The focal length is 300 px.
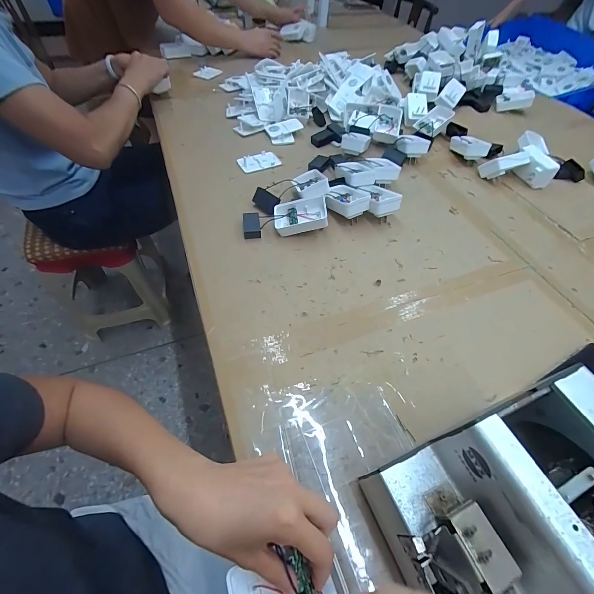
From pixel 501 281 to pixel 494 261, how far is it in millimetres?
46

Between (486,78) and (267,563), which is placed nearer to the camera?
(267,563)

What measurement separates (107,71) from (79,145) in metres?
0.397

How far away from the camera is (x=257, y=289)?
1.469ft

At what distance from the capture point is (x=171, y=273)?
4.778 feet

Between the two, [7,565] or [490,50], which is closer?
[7,565]

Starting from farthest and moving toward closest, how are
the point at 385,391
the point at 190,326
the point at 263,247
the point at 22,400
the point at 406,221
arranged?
the point at 190,326
the point at 406,221
the point at 263,247
the point at 385,391
the point at 22,400

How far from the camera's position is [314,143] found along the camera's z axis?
701 mm

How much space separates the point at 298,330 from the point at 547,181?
2.099 ft

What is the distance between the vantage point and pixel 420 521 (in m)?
0.227

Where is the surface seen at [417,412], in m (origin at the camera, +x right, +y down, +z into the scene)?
(0.143, 0.138, 0.355)

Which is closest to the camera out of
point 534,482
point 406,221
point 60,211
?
point 534,482

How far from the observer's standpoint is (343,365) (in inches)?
15.09

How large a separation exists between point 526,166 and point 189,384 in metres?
1.183

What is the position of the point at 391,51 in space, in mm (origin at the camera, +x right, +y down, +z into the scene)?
(322, -835, 1016)

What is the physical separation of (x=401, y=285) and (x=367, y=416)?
0.214m

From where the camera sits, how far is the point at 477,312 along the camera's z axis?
1.465 ft

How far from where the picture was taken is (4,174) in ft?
2.130

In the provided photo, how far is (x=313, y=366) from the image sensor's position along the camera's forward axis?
38.2 centimetres

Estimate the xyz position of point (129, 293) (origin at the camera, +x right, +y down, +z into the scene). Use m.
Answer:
(-0.749, -0.017, 1.334)

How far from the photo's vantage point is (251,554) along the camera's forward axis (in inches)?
9.04

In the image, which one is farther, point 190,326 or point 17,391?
point 190,326

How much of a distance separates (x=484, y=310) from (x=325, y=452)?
318mm
